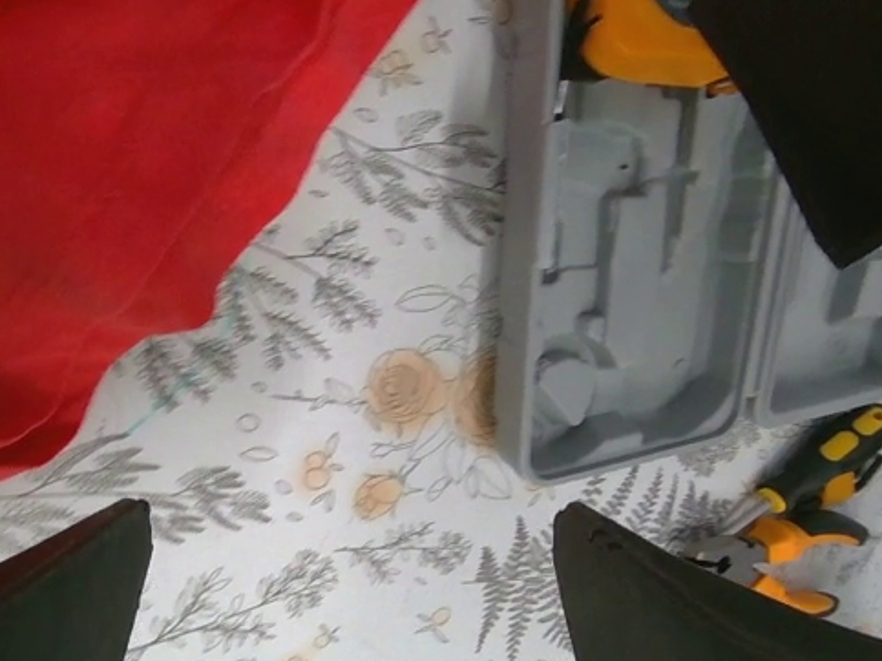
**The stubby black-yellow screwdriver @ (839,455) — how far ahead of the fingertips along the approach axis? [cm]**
13.3 centimeters

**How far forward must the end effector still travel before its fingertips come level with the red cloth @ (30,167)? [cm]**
5.1 centimeters

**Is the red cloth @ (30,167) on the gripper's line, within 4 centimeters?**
no

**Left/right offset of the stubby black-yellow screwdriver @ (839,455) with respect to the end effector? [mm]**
right by 243 millimeters

